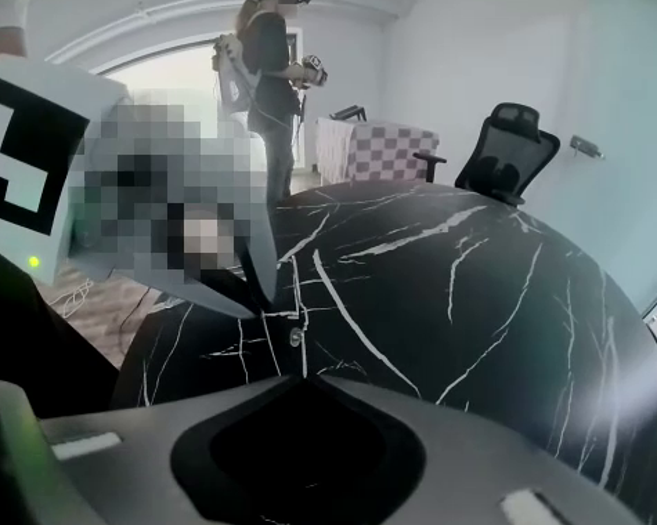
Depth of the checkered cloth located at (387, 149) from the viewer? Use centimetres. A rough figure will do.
122 cm
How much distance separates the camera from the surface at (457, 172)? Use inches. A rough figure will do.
66 in
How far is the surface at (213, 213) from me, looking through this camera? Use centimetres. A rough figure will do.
11 cm
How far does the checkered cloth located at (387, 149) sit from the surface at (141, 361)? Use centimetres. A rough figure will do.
146 cm
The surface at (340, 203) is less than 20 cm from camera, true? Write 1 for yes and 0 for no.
0
